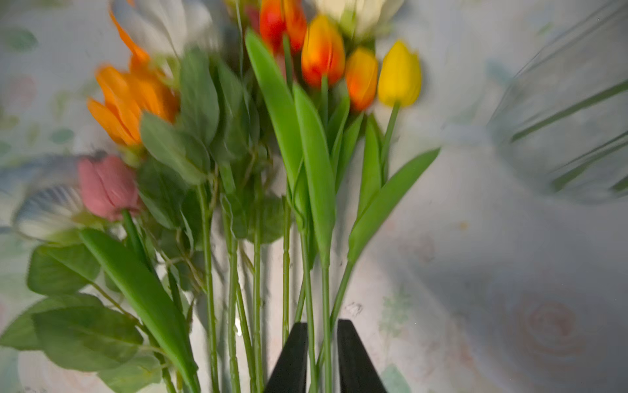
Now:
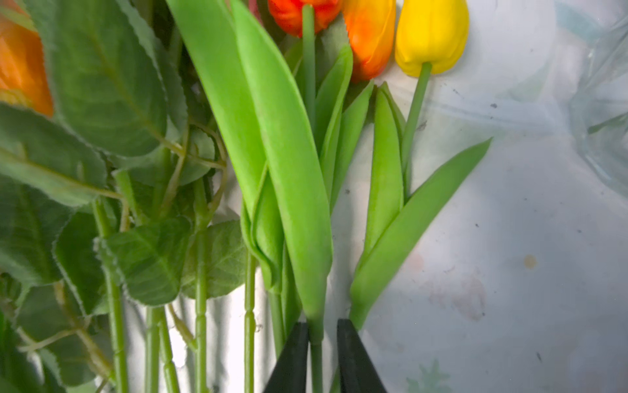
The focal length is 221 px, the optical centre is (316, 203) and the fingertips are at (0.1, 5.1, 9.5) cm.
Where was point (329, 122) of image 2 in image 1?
[335, 138]
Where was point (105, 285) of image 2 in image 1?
[202, 233]
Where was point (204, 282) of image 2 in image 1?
[259, 233]
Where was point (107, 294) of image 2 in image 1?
[203, 238]
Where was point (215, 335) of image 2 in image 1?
[263, 270]
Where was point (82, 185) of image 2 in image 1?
[200, 172]
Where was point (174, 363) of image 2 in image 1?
[240, 283]
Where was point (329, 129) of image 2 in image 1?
[335, 142]
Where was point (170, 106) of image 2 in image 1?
[250, 129]
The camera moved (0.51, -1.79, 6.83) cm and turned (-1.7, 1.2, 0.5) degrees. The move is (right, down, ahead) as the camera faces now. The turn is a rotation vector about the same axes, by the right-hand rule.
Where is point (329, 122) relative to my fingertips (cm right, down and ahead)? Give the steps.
In image 1: (335, 138)
Lens distortion: small
With the camera's turn undone = (335, 138) rotated by (1.7, -1.2, -0.5) degrees = (330, 131)
Parallax in y = 131 − 122 = 9 px, too small to triangulate
Estimated depth ≈ 9.7 cm
Right of the camera ≈ 0.6 cm
Down from the camera ≈ -3.3 cm
From the fingertips = (right, down, depth) − fingertips = (0.6, -3.3, 9.7) − (0.1, 5.1, 9.5) = (0.5, -8.4, 0.2) cm
Would the fingertips close on that exact spot? no
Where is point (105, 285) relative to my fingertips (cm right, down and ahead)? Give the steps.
In image 1: (202, 233)
Lens distortion: small
With the camera's turn undone = (202, 233) rotated by (1.7, -1.2, -0.5) degrees = (197, 228)
Parallax in x = 197 − 105 = 92 px
Pixels from centre = 197 − 316 = -119 px
Depth = (focal length × move right − pixels from centre × move ahead) / parallax = (221 × 0.51 − (-119) × 6.83) / 92 = (112.71 − (-812.77)) / 92 = 925.48 / 92 = 10.1 cm
Right of the camera ≈ -9.7 cm
Down from the camera ≈ 3.5 cm
From the fingertips = (right, down, depth) − fingertips = (-9.7, 3.5, 10.1) − (0.1, 5.1, 9.5) = (-9.8, -1.6, 0.6) cm
Would the fingertips close on that exact spot? no
